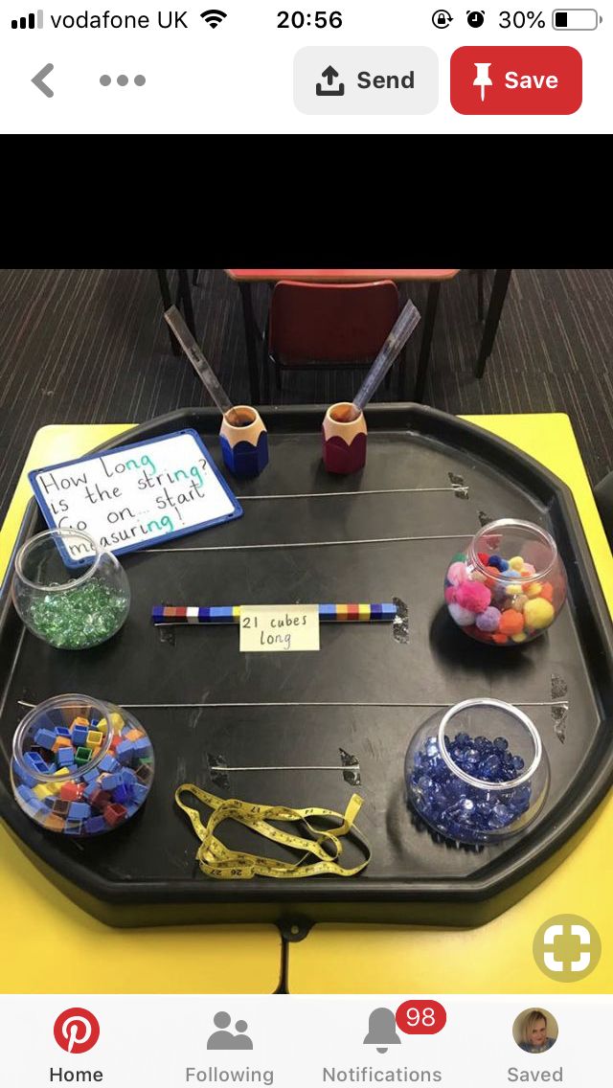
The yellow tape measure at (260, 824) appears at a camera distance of 58.8 inches.
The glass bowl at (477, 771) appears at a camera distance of 57.3 inches.
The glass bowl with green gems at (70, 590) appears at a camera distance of 64.5 inches.
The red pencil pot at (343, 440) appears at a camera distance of 71.0 inches.
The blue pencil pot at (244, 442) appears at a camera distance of 71.5 inches.
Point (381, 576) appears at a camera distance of 68.6 inches.
